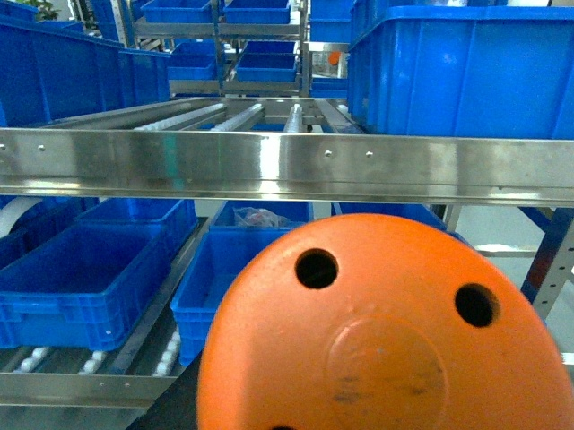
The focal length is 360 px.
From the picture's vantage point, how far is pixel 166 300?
102.9 centimetres

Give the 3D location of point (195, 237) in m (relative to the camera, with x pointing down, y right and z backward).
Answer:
(0.059, -0.397, -1.463)

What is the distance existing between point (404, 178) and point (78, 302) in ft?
2.432

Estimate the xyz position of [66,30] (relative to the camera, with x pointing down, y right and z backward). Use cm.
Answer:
(-35.6, -41.7, -66.1)

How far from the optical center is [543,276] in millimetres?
787

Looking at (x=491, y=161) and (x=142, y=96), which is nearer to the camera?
(x=491, y=161)

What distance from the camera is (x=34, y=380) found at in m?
0.776

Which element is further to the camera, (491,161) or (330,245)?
(491,161)

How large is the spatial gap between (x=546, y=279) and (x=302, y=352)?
91.0 cm

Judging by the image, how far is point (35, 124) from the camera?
0.602 meters

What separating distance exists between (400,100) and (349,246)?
0.458 m

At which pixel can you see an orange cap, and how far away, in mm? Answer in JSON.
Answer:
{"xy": [377, 340], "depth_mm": 69}

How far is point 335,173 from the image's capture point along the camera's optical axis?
0.513 meters

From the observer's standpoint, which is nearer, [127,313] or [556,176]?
[556,176]

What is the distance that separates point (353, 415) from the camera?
0.213ft

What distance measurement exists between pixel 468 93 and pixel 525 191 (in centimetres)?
16.8

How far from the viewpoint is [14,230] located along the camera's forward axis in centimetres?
112.9

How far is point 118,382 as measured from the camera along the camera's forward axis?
2.537 ft
